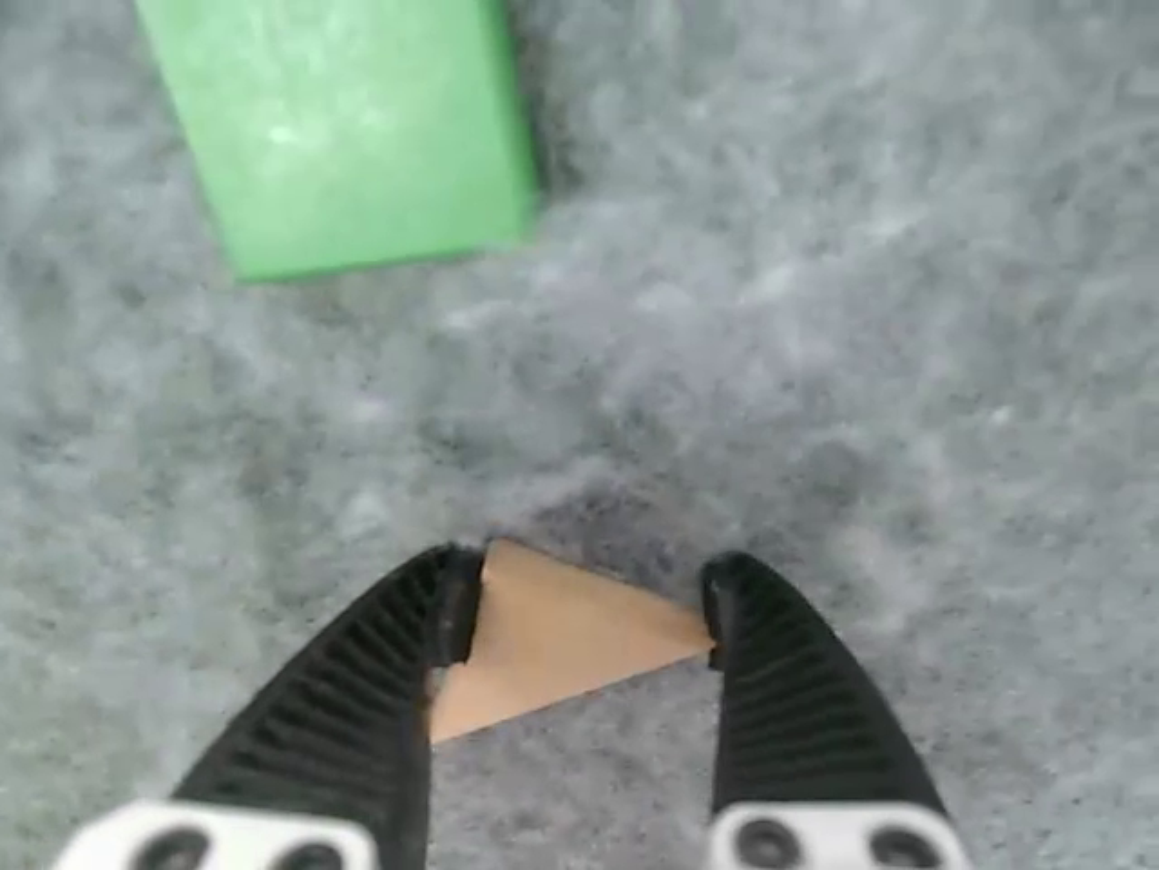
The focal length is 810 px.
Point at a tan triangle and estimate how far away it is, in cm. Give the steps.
Location: (555, 638)
Endpoints: (524, 545), (575, 695)
Size in the image = √((575 - 524)² + (695 - 545)²) = 158 px
Actual size ≈ 2.2 cm
Depth = focal length · actual size / size in the image = 810 · 2.2 / 158 = 11.3 cm
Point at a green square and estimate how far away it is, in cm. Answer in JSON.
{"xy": [337, 124], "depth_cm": 8.5}
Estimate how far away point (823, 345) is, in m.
0.107
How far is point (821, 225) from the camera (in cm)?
10.0
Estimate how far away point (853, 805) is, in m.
0.079
